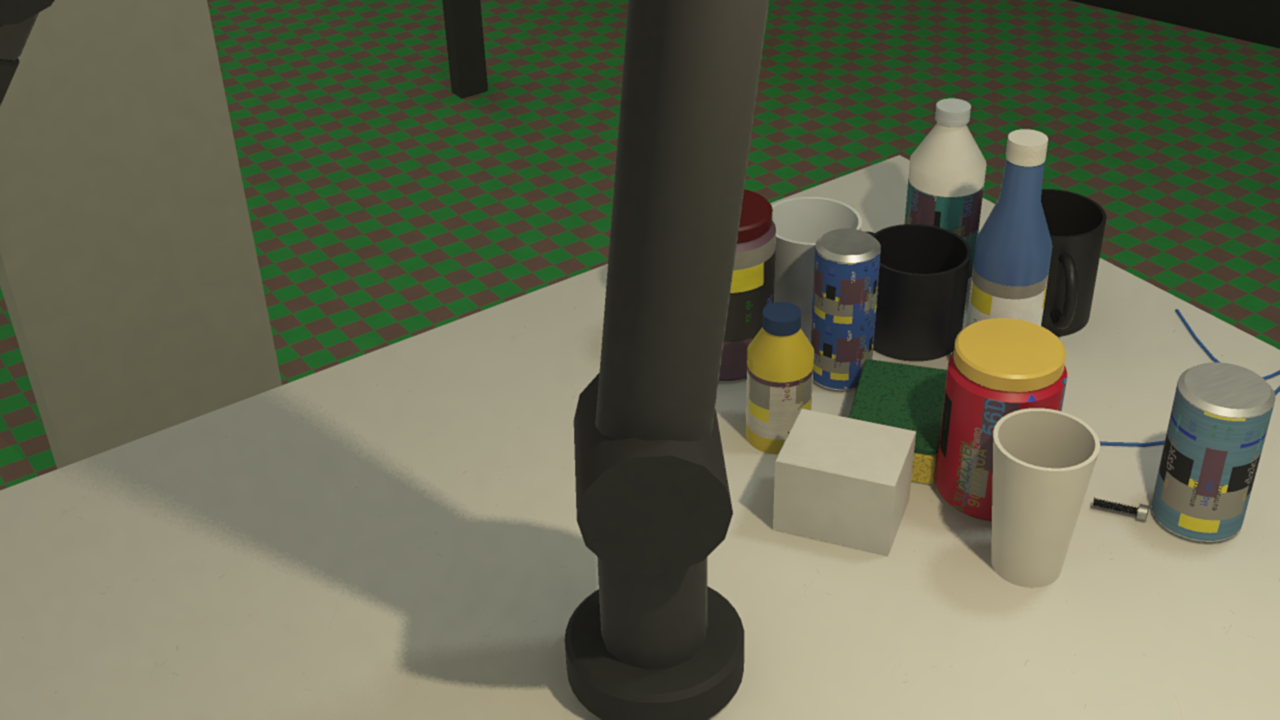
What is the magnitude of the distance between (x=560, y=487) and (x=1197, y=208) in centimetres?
211.8

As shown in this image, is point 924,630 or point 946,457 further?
point 946,457

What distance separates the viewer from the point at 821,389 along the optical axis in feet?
4.20

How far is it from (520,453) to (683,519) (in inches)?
14.21

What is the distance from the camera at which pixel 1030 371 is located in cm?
106.0

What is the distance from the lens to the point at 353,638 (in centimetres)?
104.7

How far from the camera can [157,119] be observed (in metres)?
2.03

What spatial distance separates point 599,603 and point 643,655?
0.229 feet

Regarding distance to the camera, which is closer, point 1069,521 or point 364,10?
point 1069,521

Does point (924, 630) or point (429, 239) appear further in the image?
point (429, 239)

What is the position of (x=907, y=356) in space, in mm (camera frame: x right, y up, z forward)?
(235, 3, 1311)

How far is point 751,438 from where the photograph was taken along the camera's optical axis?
47.83 inches

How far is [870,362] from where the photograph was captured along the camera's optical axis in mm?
1251

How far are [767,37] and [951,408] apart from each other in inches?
106.79

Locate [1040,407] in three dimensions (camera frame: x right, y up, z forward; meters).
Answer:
(0.287, -0.034, 1.070)

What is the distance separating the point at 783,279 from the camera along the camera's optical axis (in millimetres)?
1315

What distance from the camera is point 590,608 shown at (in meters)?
1.02

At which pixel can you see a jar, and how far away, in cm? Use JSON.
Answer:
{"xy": [985, 394], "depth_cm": 107.0}
